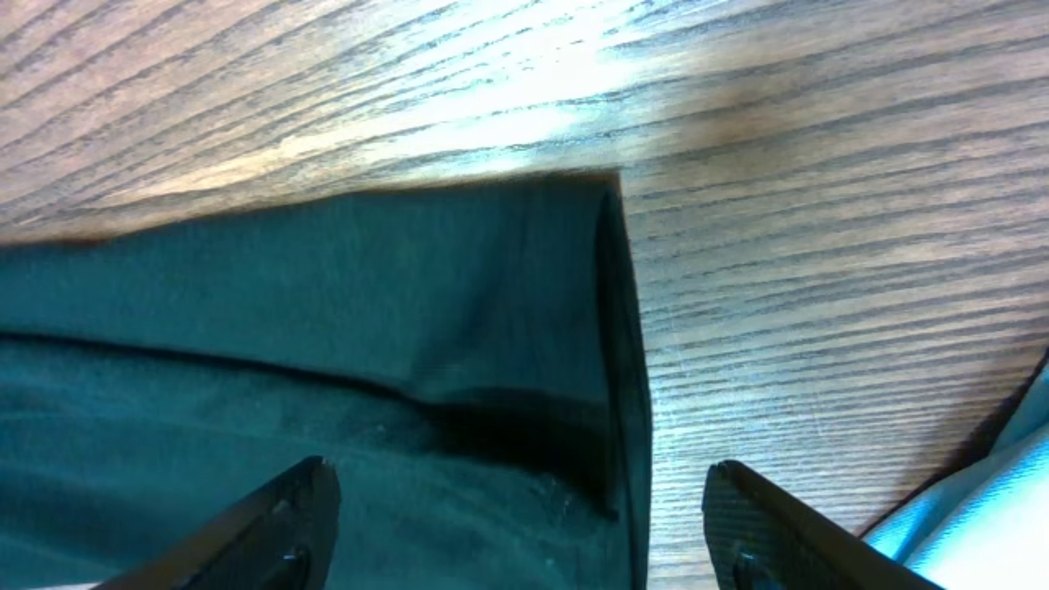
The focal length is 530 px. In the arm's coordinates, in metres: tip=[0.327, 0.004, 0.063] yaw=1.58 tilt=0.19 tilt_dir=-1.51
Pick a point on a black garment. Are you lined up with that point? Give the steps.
Black garment: pixel (390, 333)
Going straight down, the gripper lands at: (562, 319)
Offset right in the image ≈ -0.053 m
Offset up in the image ≈ -0.011 m
Image right, in the arm's axes = (cos(yaw), sin(yaw)) = (cos(1.58), sin(1.58)) = (-0.009, 1.000)
Image up, in the arm's axes = (-sin(yaw), cos(yaw)) = (-1.000, -0.009)
Move = offset right × image right + offset up × image up = -0.053 × (-0.009, 1.000) + (-0.011) × (-1.000, -0.009) = (0.011, -0.053) m
New position = tip + move = (0.327, 0.004) + (0.011, -0.053) = (0.338, -0.049) m
Distance to move = √(0.011² + (-0.053)²) = 0.054 m
Lined up (within 0.02 m)? 0.054 ≥ 0.02, so no
